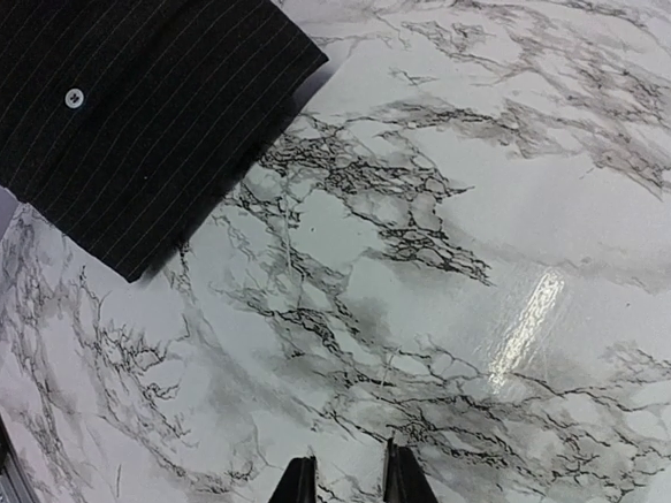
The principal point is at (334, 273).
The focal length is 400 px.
Tell me where the white button is, measured from the fingertips: x, y, z in centimeters, camera axes x forward, y left, z up.
(8.3, 14.9, 15.1)

